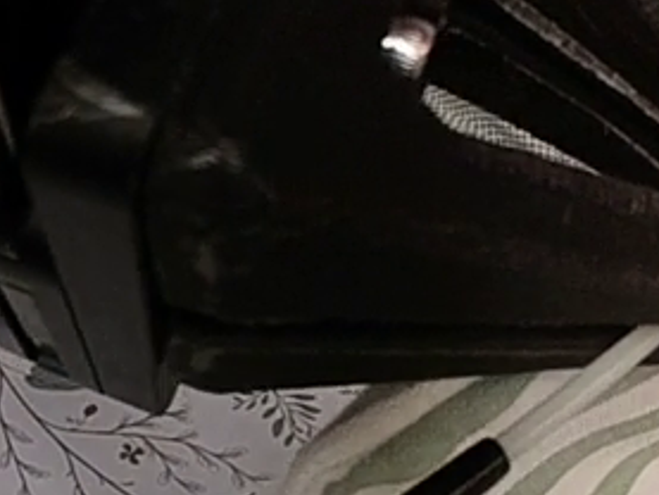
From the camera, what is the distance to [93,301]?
66mm

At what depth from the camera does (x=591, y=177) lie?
6.4 cm

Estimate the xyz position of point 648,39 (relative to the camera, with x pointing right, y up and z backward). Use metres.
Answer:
(0.034, 0.023, -0.082)

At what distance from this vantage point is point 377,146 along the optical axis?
0.054 metres

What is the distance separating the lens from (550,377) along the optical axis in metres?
0.086

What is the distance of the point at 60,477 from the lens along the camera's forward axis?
34.6cm

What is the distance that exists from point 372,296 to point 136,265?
17 mm

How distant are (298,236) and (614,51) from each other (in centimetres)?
5.3

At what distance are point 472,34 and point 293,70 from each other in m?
0.049

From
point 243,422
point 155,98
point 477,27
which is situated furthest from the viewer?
point 243,422

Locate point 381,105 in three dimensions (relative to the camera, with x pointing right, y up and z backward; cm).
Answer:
(0.4, 1.0, -5.5)

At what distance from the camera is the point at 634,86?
0.087 m

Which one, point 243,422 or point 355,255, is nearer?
point 355,255

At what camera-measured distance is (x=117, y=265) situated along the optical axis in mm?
57

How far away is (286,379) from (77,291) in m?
0.024

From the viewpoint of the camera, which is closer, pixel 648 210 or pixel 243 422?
pixel 648 210

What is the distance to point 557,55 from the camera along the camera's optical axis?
0.091 metres
